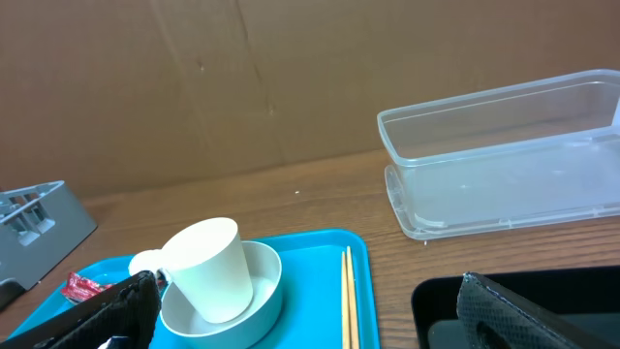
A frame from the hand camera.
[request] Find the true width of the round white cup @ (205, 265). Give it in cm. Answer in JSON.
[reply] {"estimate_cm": 6.8}
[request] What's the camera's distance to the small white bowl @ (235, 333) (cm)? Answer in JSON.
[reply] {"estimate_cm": 26.9}
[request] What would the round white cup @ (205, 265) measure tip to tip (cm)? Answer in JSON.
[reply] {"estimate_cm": 10.3}
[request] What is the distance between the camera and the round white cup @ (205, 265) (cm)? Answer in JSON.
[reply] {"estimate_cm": 27.4}
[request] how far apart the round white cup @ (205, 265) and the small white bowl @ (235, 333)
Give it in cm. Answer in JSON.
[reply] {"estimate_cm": 6.4}
